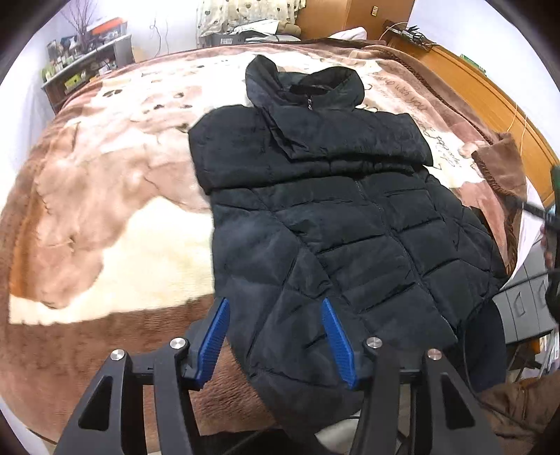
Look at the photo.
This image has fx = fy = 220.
Next: depth of the spot at pixel (x=221, y=146) minus depth of the spot at pixel (x=284, y=367). Answer in cm.
11.7 centimeters
depth from camera for the spot at pixel (x=305, y=345)
Answer in cm.
20.9 centimeters
Distance of the spot at pixel (x=130, y=286) from the lens (cm)?
24.3 centimeters
